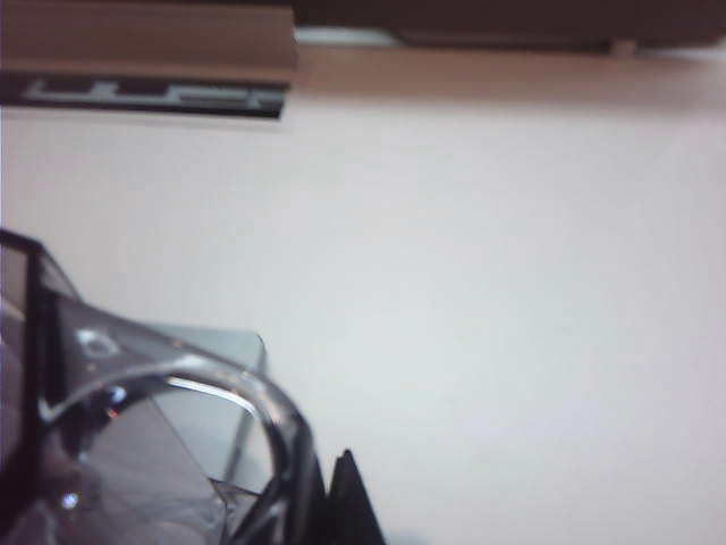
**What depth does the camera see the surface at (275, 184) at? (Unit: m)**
0.384

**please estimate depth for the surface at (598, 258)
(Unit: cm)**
33.8

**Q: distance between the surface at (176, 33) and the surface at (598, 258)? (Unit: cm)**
41.7

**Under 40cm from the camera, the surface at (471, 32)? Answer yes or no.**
no

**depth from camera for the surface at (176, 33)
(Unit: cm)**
48.2

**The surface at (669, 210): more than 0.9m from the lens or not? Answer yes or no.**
no

